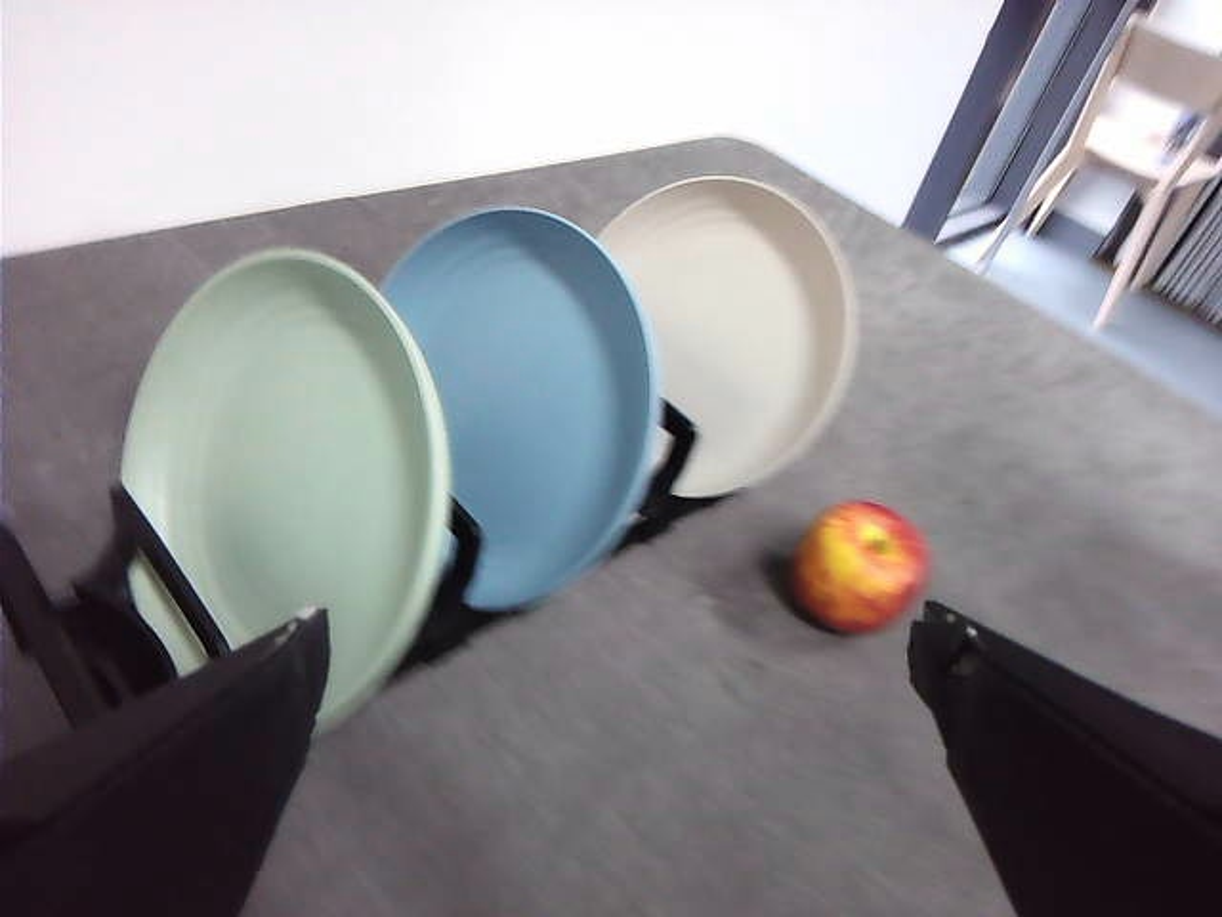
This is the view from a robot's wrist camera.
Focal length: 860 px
To set a cup down right next to the green plate at x=287, y=457, which side of the image should it go on, right or left?
left
To reach the green plate at x=287, y=457 from the image centre, should the gripper move towards or away from the image's left edge?
towards
